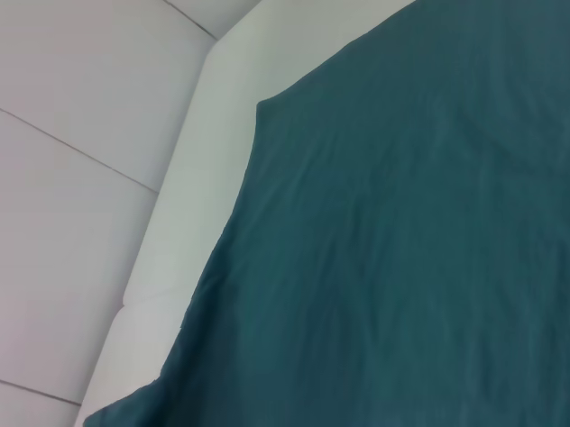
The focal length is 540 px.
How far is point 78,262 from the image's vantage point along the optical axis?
0.89 meters

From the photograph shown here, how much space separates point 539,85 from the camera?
1.337ft

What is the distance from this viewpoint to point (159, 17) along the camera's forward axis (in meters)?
1.12

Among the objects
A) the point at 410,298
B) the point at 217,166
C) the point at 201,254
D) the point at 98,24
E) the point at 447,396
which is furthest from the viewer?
the point at 98,24

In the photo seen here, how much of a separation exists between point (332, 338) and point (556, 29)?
299 millimetres

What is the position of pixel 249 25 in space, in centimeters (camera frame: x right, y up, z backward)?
(-6.8, 36.2, -105.8)

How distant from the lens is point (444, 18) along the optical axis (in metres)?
0.55

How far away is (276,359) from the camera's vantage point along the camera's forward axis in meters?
0.50

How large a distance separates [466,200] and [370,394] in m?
0.16

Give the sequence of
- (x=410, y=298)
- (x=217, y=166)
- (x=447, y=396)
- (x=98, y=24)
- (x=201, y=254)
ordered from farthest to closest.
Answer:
(x=98, y=24)
(x=217, y=166)
(x=201, y=254)
(x=410, y=298)
(x=447, y=396)

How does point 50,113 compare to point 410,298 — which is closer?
point 410,298

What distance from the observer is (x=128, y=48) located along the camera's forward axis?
1057mm

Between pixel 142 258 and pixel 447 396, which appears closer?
pixel 447 396

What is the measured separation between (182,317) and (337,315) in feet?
0.96

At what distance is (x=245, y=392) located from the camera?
19.98 inches

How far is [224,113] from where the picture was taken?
3.055 ft

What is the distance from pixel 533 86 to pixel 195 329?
0.42 meters

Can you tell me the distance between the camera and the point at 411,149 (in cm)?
48.7

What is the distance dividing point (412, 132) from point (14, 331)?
64.1cm

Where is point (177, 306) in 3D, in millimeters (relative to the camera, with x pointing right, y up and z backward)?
(-141, -122, -718)

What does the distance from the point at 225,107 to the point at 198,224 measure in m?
0.25

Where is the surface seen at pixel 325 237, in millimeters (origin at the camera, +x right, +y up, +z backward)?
(39, -23, -527)

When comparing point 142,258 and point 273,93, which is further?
point 142,258
